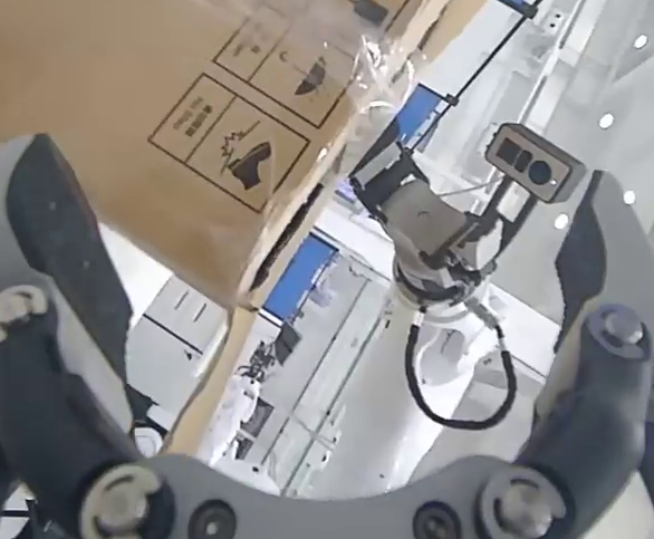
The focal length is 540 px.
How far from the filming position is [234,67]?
19.2 cm

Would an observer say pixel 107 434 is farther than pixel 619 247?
No

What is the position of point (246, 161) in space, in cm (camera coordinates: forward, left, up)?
(19.0, 2.9, 3.9)

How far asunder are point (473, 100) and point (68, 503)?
5418 mm

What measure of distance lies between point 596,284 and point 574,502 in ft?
0.143

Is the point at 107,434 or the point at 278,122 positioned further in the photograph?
the point at 278,122

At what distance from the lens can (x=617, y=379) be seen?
0.260 feet

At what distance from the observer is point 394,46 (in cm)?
20.3

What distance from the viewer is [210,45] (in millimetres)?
192

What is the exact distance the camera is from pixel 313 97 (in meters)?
0.196

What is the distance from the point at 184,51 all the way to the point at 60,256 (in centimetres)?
12.3

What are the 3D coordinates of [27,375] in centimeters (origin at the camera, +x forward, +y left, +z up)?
(7.6, 4.1, -1.4)

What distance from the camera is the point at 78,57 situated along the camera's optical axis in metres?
0.185

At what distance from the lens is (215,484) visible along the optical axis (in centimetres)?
6.9

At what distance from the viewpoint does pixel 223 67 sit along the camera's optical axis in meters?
0.192

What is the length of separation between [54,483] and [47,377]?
0.044ft

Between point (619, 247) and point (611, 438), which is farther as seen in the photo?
point (619, 247)

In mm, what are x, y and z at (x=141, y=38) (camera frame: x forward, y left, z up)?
(189, 71, 87)

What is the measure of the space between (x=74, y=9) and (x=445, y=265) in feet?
0.891

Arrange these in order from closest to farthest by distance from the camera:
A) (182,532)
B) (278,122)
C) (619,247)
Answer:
(182,532)
(619,247)
(278,122)

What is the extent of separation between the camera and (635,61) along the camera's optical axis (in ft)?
16.195

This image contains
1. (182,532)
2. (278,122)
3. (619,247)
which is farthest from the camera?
(278,122)

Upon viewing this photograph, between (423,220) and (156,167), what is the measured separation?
229 mm
